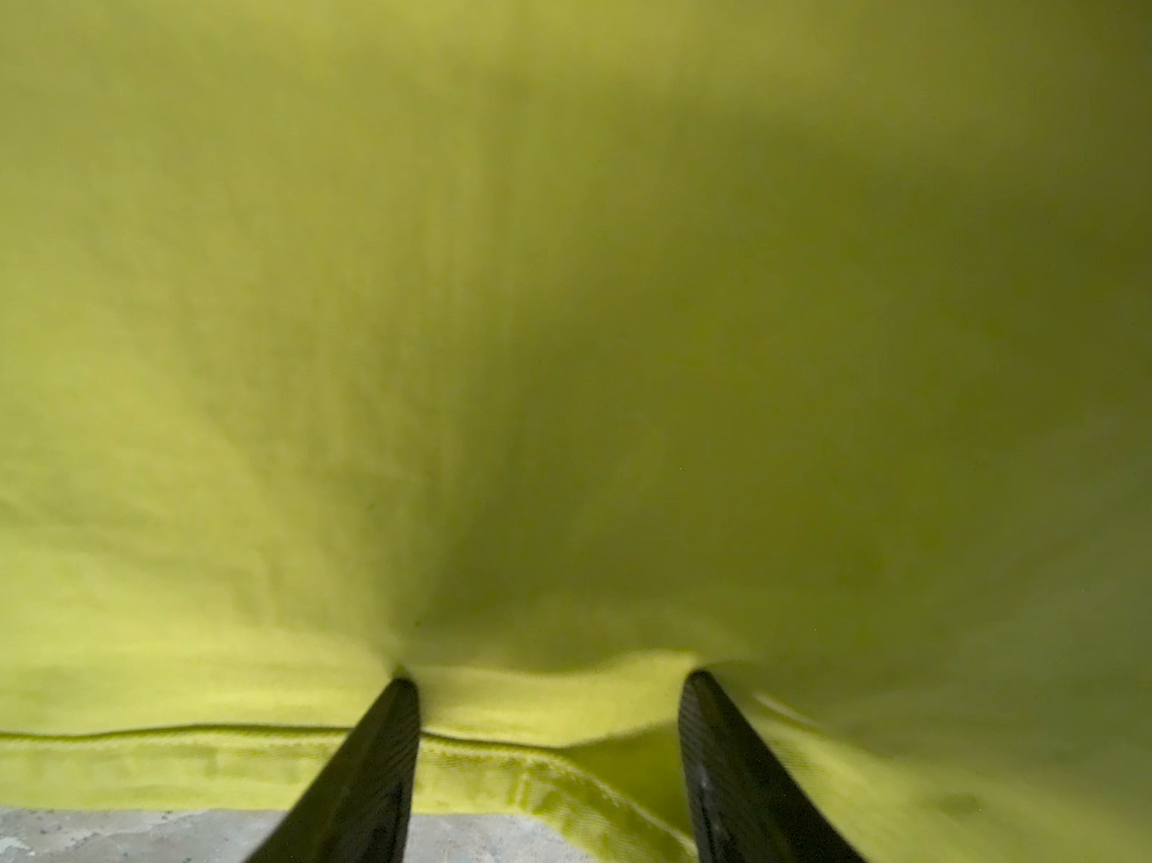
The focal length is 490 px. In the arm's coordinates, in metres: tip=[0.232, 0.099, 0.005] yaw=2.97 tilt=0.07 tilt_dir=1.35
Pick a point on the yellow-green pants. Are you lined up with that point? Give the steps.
Yellow-green pants: pixel (358, 297)
Going straight down, the gripper lands at: (540, 702)
Gap right in the image ≈ -0.022 m
Gap up in the image ≈ 0.075 m
Image right, in the arm's axes = (cos(yaw), sin(yaw)) = (cos(2.97), sin(2.97)) = (-0.985, 0.171)
Image up, in the arm's axes = (-sin(yaw), cos(yaw)) = (-0.171, -0.985)
Move = gap right × image right + gap up × image up = -0.022 × (-0.985, 0.171) + 0.075 × (-0.171, -0.985) = (0.009, -0.078) m
New position = tip + move = (0.232, 0.099) + (0.009, -0.078) = (0.241, 0.021) m
Length of the move = √(0.009² + (-0.078)²) = 0.079 m
Lined up (within 0.02 m)? 0.079 ≥ 0.02, so no
